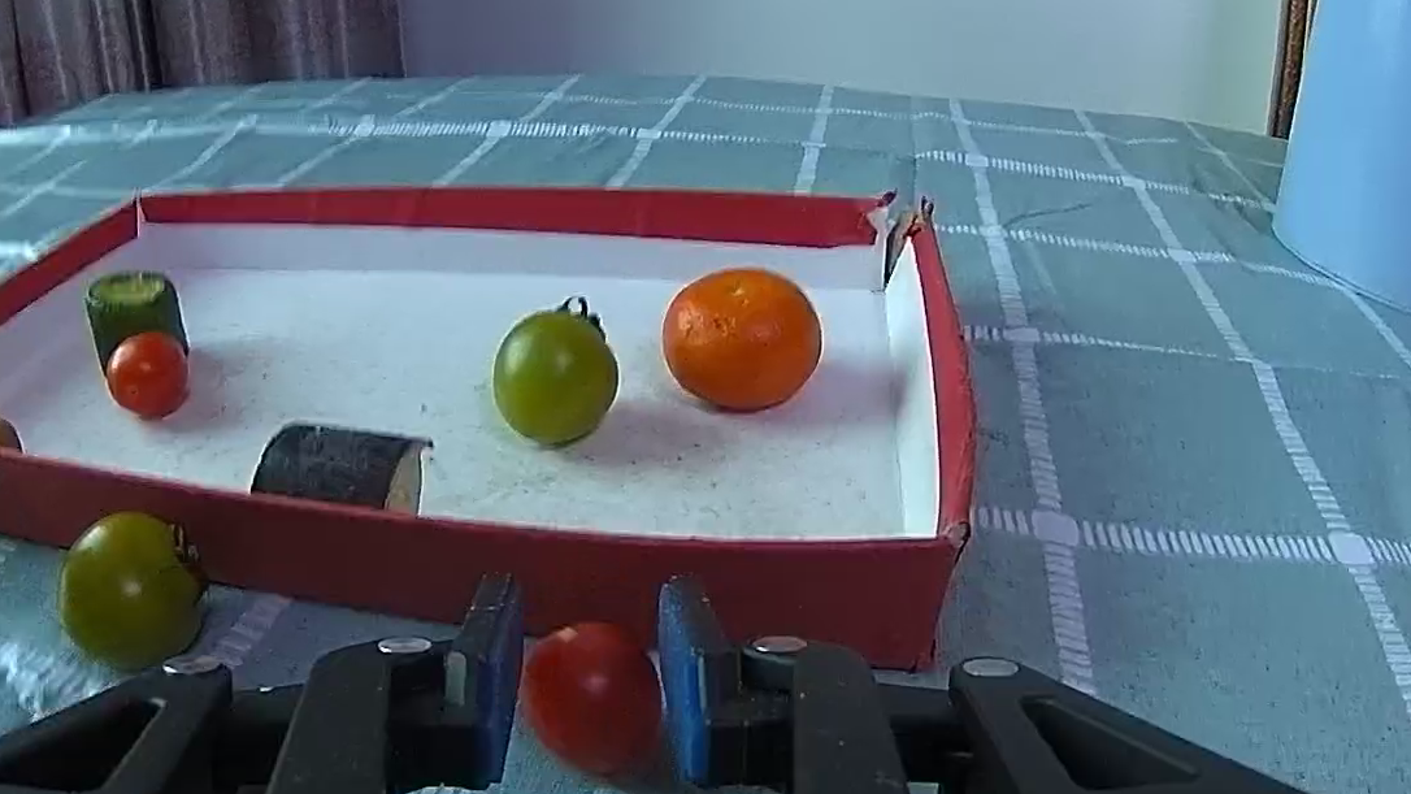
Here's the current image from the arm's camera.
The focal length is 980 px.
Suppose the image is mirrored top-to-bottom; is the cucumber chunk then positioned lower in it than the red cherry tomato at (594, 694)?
Yes.
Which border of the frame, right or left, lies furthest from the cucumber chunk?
Right.
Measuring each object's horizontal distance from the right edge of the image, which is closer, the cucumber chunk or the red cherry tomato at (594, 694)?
The red cherry tomato.
